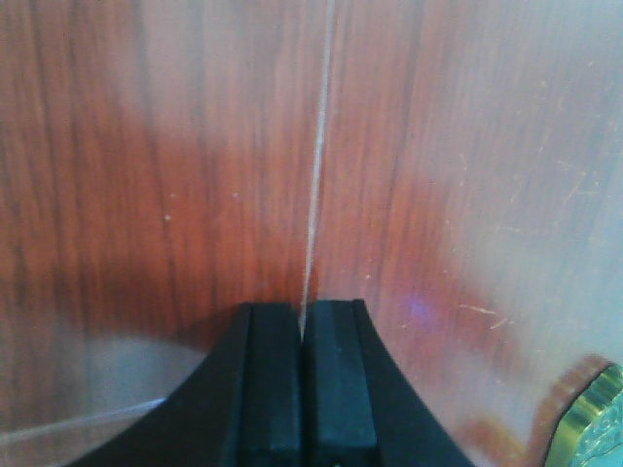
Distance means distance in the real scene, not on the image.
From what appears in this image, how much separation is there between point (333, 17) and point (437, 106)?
0.038 metres

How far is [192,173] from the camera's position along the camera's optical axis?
0.096 meters

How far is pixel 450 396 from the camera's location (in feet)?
0.567

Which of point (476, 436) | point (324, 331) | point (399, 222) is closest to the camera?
point (324, 331)

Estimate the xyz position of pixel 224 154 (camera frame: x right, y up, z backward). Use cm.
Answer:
(-1.5, 1.2, -9.8)

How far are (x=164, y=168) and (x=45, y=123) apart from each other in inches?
0.84

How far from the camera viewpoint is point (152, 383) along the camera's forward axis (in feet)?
0.361

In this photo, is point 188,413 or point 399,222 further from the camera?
point 399,222

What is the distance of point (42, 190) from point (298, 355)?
5.6 cm

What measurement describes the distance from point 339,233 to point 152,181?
48 mm

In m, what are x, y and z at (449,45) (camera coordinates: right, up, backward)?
(0.035, 0.039, -0.114)

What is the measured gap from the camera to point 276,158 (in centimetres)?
10.3

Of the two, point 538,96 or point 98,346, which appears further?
point 538,96

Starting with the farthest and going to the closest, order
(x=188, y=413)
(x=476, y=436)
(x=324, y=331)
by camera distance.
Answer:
(x=476, y=436), (x=324, y=331), (x=188, y=413)

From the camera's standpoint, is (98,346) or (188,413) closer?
(188,413)

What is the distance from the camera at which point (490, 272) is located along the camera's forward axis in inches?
6.17

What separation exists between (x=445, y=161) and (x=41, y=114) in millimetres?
95

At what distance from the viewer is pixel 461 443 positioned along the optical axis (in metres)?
0.187

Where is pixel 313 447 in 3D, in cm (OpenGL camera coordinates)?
(0.2, -3.6, -7.5)

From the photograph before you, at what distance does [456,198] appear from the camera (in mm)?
136

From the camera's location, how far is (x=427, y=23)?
0.108 m

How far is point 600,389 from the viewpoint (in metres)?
0.214

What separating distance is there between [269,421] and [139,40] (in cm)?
6.7
